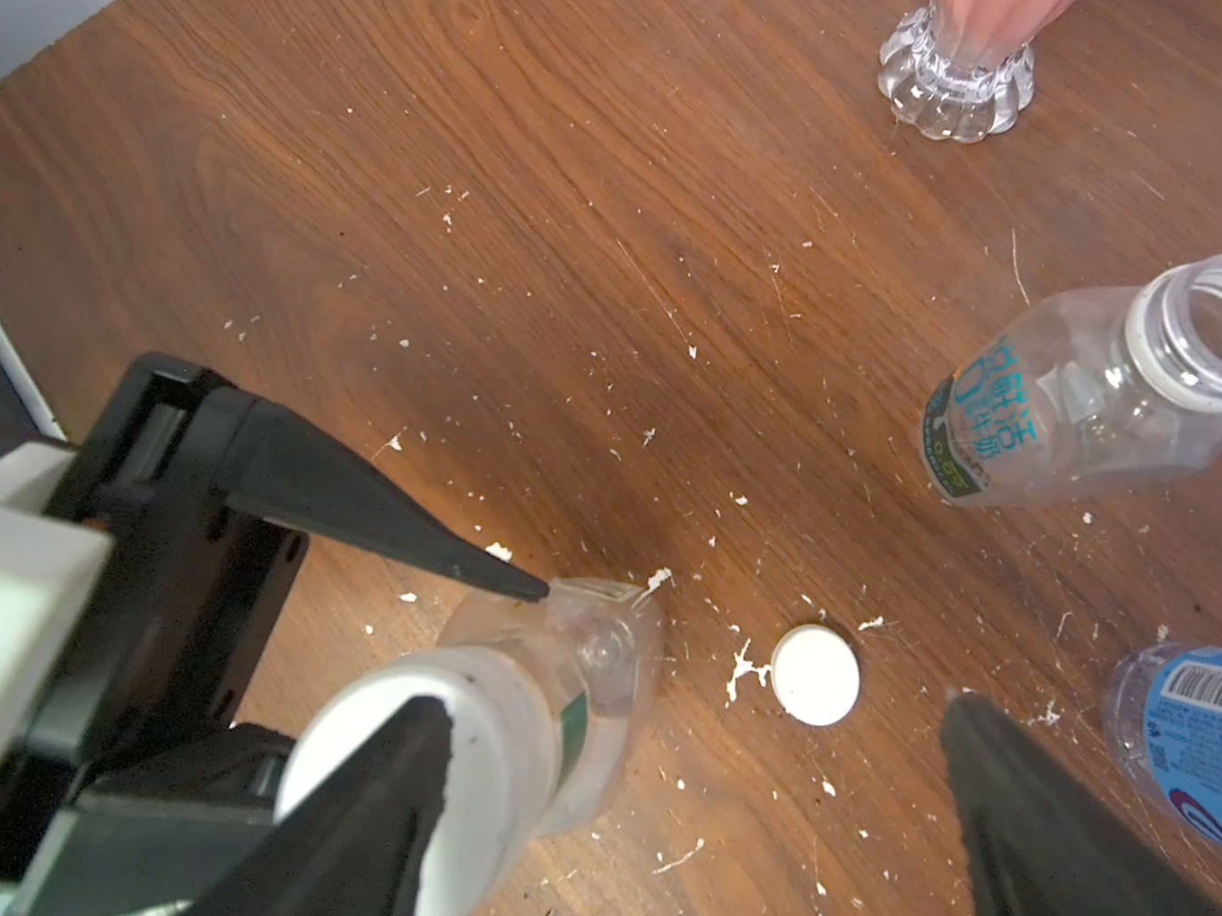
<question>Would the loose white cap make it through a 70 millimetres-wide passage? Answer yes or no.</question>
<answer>Yes</answer>
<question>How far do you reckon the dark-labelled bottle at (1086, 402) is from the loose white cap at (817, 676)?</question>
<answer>Around 170 millimetres</answer>
